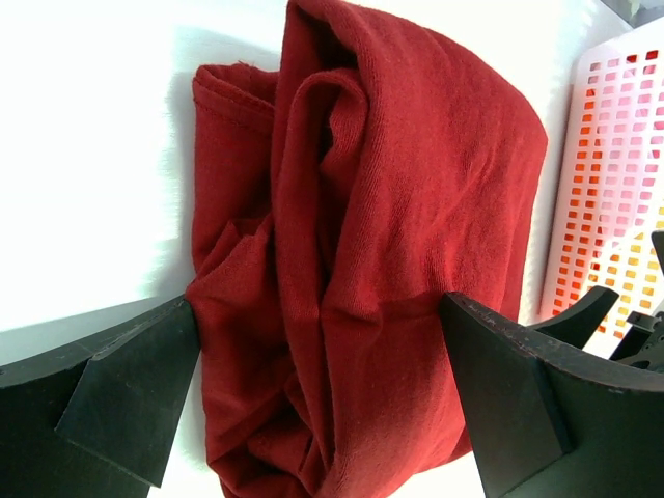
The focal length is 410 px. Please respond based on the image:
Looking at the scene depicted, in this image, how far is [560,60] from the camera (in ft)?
1.100

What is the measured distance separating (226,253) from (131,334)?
0.038 meters

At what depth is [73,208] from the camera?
0.385ft

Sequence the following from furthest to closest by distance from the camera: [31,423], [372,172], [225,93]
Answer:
1. [225,93]
2. [372,172]
3. [31,423]

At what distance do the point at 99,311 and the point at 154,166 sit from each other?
0.049 meters

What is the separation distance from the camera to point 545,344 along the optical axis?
0.091 meters

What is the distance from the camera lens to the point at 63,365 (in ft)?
0.261

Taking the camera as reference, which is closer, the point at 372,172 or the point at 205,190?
the point at 372,172

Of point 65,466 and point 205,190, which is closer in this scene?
point 65,466

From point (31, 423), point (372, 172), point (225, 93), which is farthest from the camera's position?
point (225, 93)

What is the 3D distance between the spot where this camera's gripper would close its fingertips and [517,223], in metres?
0.094

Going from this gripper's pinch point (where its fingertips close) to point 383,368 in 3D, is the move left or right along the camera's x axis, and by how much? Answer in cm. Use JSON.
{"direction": "right", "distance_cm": 2.1}

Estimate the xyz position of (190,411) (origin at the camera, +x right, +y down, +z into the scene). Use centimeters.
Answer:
(-5.6, 6.0, 15.6)

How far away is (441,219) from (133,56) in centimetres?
10.7

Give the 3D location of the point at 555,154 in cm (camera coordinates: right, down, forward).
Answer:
(19.7, -9.0, 36.0)

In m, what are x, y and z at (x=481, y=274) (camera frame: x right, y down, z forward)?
(0.056, 0.007, 0.155)

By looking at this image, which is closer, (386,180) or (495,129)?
(386,180)

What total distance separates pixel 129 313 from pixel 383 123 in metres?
0.101

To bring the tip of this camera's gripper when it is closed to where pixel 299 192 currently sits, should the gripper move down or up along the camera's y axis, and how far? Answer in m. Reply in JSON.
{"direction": "up", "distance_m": 0.034}

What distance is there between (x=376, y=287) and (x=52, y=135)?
0.100 m

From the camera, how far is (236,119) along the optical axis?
130 millimetres

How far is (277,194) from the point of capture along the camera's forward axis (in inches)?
4.64

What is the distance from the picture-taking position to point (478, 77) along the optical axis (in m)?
0.133

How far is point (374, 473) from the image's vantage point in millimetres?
131

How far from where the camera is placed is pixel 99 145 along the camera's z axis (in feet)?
0.390

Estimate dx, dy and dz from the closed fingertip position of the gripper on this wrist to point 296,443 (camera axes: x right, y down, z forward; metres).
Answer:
(-0.009, 0.054, 0.002)
